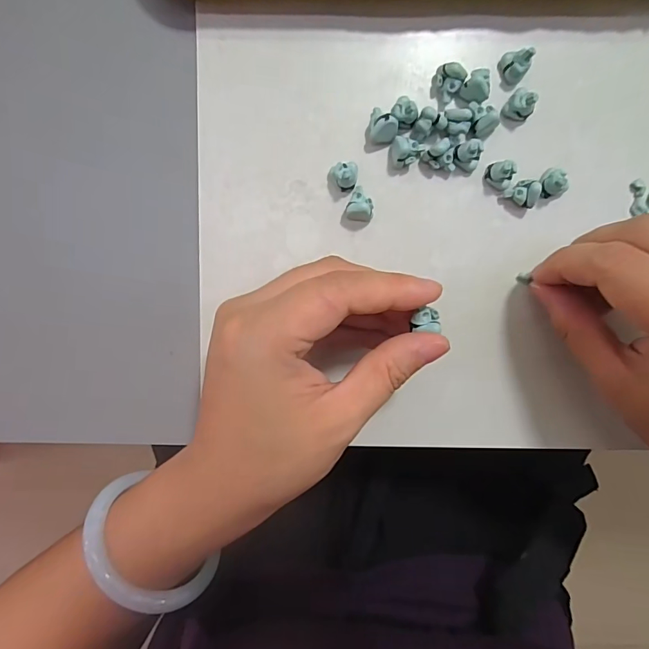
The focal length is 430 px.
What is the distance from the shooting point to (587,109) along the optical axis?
19.2 centimetres

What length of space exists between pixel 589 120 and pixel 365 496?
236mm

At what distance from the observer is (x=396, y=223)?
0.637 ft

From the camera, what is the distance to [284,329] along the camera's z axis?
13.4 centimetres

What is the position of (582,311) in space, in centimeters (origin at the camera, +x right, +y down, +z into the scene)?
(10.6, -0.5, 17.4)

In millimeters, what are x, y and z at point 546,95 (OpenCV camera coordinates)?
(99, -102, 189)

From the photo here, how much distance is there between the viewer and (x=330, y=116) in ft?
0.62

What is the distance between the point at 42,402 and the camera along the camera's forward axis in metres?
0.46

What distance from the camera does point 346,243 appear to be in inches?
7.63

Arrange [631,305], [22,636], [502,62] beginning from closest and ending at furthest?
[631,305]
[502,62]
[22,636]

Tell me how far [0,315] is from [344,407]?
0.41m

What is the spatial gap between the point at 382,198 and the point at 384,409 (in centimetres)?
9.7

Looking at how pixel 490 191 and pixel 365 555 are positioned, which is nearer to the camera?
pixel 490 191

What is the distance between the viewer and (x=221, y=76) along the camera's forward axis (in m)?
0.18

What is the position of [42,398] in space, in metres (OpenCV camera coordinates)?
(-0.302, 0.080, 0.455)

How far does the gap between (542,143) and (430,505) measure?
221mm

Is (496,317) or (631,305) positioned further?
(496,317)

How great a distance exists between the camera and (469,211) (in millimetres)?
194

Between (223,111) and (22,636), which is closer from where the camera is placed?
(223,111)

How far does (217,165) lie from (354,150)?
0.06 meters

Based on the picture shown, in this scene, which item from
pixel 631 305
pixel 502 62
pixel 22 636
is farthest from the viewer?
pixel 22 636

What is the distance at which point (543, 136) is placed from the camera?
19.2 centimetres

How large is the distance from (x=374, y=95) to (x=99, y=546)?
0.23 metres
